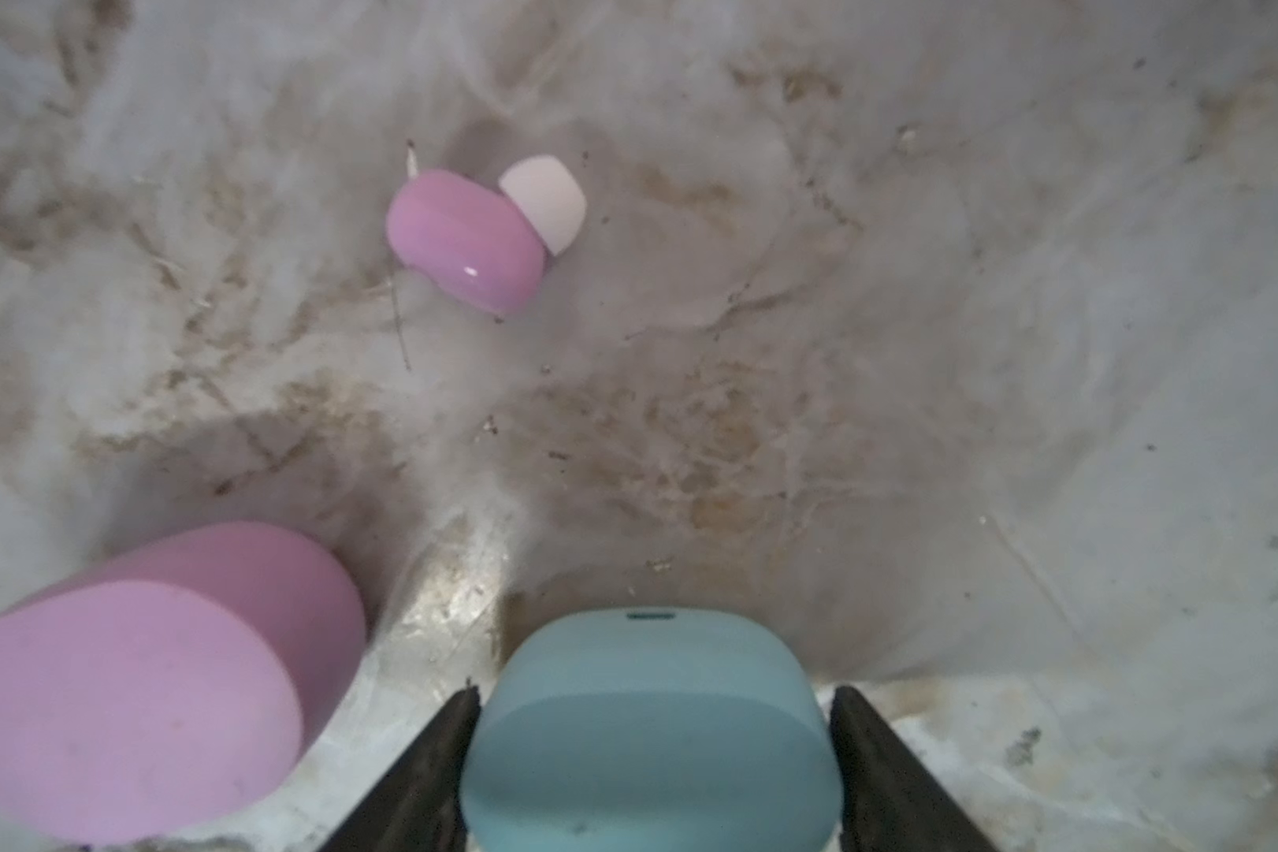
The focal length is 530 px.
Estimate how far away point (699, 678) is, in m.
0.080
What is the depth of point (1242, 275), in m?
0.082
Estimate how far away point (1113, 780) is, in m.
0.108
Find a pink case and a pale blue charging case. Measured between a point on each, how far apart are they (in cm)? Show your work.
Pink case: pixel (129, 705), depth ~ 7.6 cm
Pale blue charging case: pixel (649, 767), depth ~ 7.5 cm
Offset across the image ~ 7.5 cm
Depth offset = 7.6 - 7.5 = 0.1 cm
Distance = sqrt(offset across the image**2 + depth offset**2) = sqrt(7.5**2 + 0.1**2) = 7.5 cm
